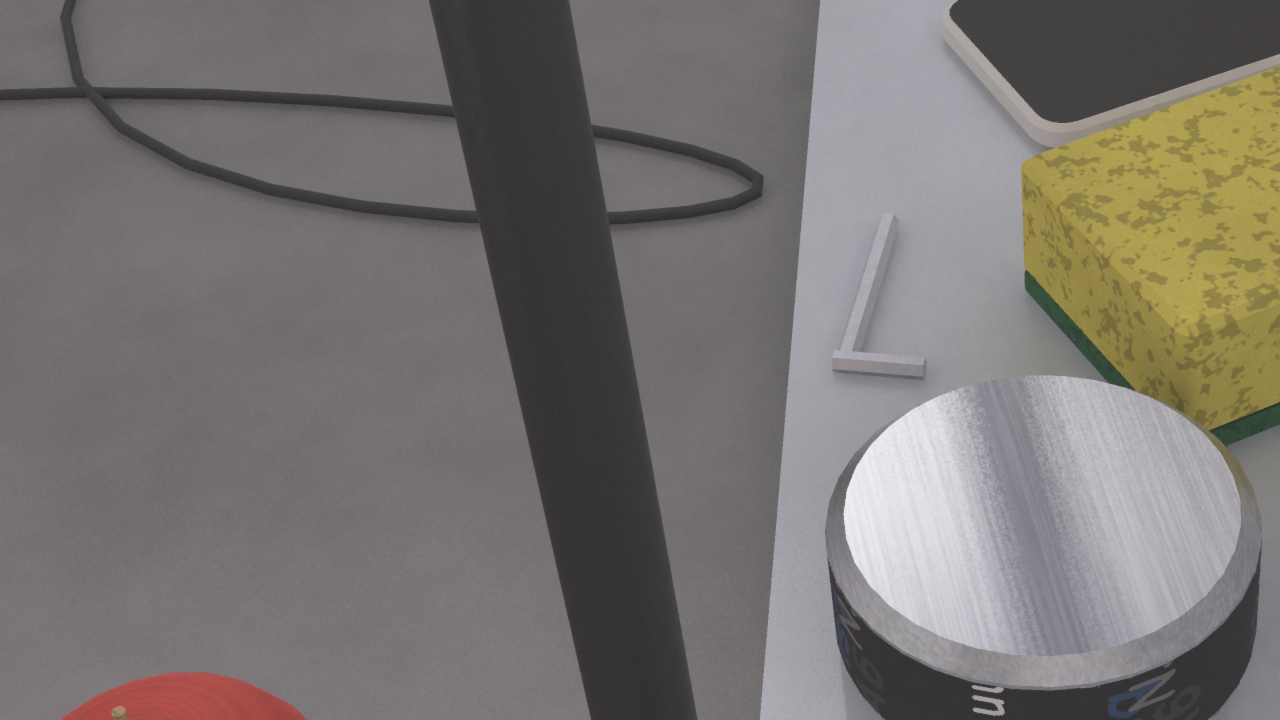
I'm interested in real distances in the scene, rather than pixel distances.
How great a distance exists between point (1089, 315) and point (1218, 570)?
10.1 cm

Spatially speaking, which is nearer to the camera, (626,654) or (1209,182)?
(626,654)

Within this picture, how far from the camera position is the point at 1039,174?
1.743ft

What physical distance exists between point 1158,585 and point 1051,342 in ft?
0.38

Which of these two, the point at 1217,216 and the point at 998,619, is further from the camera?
the point at 1217,216

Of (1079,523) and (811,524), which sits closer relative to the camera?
(1079,523)

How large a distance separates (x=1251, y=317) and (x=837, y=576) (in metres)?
0.11

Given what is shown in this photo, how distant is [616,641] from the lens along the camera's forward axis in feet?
1.03

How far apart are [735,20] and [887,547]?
10.54 inches

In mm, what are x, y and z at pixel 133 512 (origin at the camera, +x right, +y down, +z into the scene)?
(-122, 37, 561)

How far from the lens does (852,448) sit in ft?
1.73

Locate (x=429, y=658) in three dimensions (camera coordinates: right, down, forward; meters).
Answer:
(-0.046, 0.066, 0.513)

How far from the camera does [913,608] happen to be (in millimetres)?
443

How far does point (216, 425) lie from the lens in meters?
0.58

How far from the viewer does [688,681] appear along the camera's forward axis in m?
0.33

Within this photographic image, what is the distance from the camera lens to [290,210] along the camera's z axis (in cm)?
64.4

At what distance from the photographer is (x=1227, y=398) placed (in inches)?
19.78
